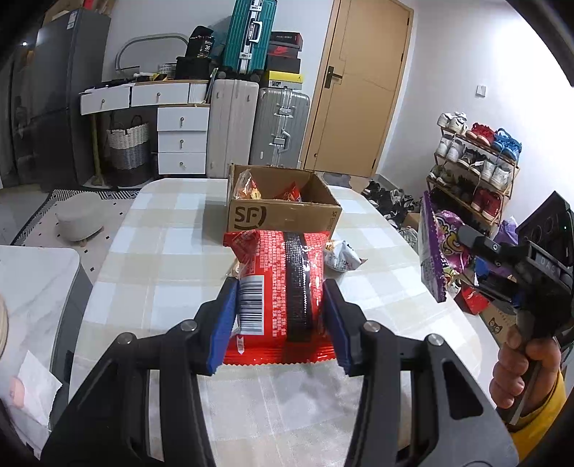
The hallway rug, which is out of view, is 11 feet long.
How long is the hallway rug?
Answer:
11 feet long
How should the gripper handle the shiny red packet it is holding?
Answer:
Hold it with a gentle, steady squeeze so the packet doesn't burst or crush what's inside.
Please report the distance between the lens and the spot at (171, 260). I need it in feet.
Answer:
1.3
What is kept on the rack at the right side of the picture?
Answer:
The rack holds several pairs of shoes.
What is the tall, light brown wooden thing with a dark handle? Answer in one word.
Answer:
Door
